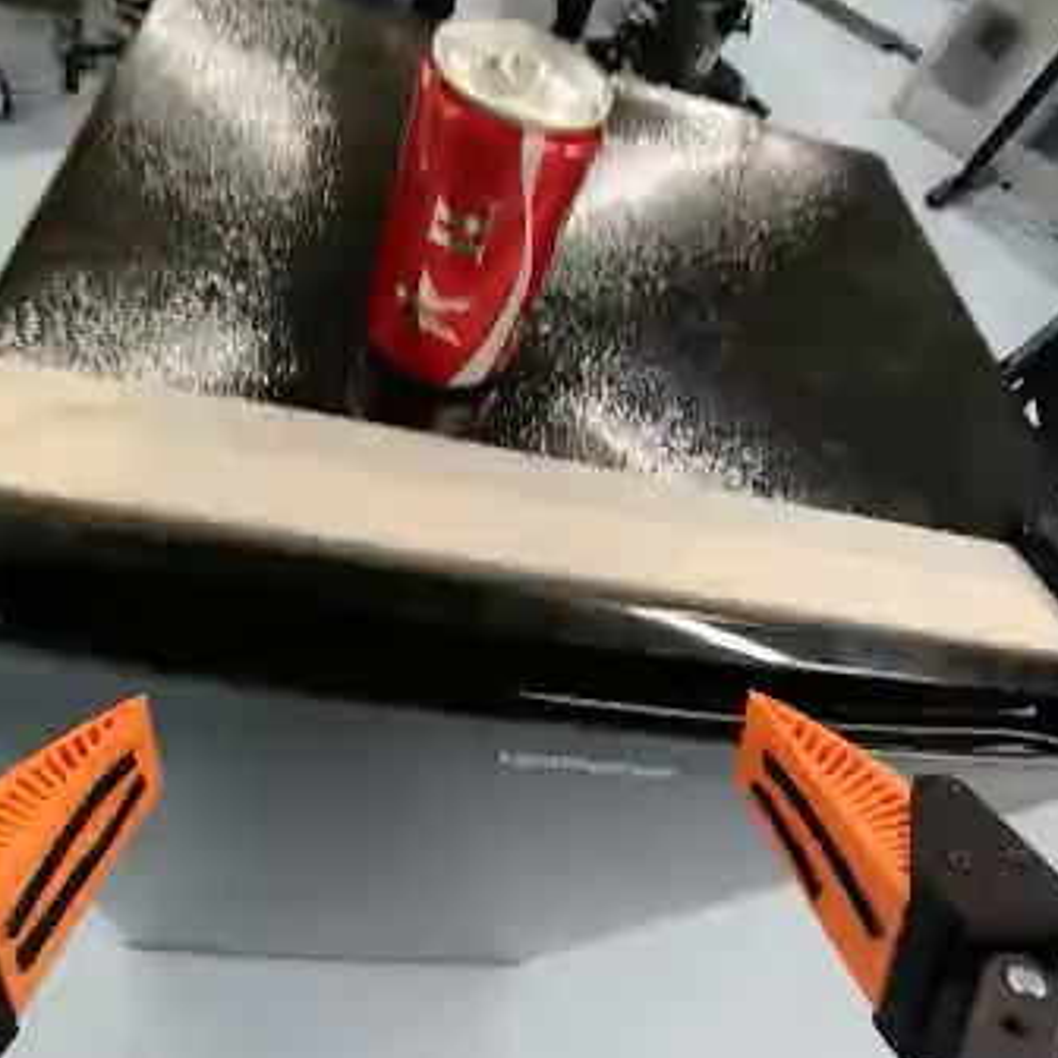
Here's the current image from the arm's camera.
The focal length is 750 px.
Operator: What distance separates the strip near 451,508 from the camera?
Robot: Looks like 248 millimetres.
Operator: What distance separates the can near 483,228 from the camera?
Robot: Looks like 230 millimetres.
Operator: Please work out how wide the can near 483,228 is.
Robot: 56 millimetres or so.
